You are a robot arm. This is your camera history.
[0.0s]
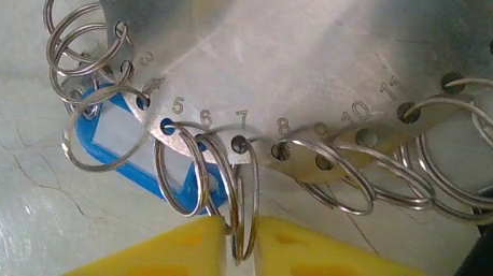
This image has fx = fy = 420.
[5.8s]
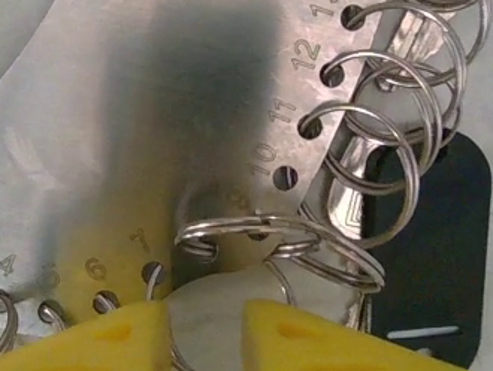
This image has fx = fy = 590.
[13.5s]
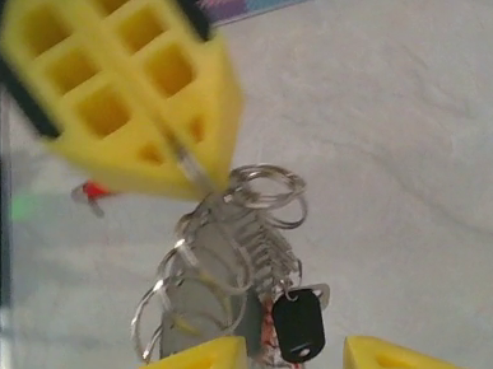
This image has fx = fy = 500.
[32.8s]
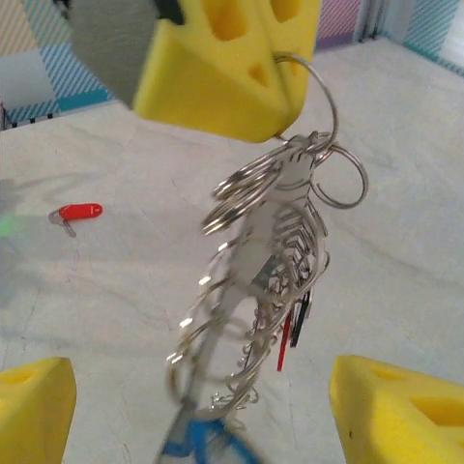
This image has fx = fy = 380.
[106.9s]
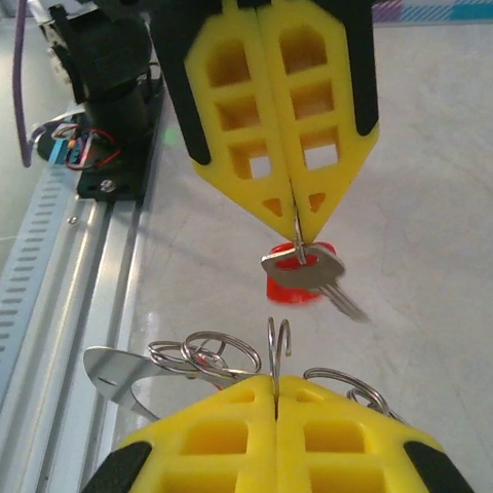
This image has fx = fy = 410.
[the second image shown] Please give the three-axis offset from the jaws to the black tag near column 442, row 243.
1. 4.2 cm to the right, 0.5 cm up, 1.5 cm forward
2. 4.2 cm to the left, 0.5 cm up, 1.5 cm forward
1
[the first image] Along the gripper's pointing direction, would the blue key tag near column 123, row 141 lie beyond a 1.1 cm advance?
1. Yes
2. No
1
